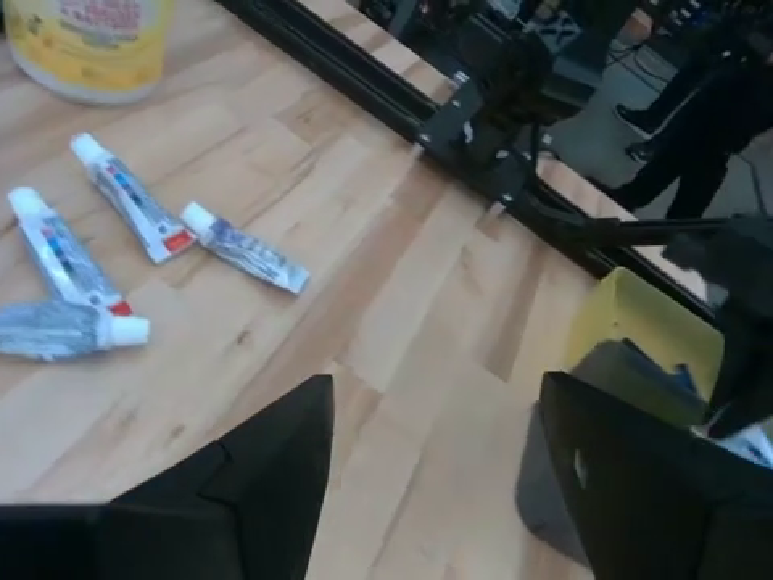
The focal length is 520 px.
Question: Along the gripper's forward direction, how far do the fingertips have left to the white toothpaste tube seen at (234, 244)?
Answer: 26.7 centimeters.

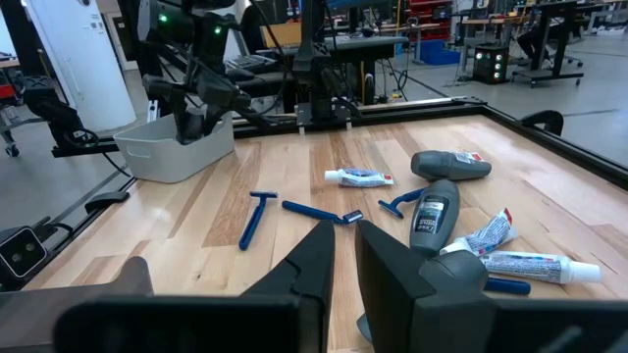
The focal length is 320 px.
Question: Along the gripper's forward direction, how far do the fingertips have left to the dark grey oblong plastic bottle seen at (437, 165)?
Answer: 33.3 centimeters.

